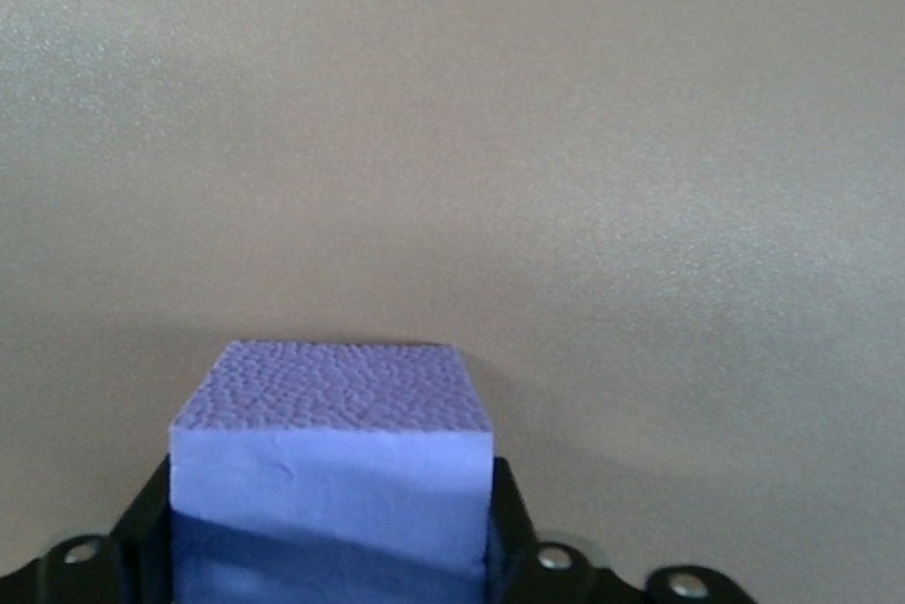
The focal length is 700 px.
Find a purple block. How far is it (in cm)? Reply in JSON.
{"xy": [332, 463], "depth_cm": 12.4}
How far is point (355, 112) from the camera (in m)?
0.177
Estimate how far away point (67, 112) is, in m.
0.176
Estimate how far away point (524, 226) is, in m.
0.181
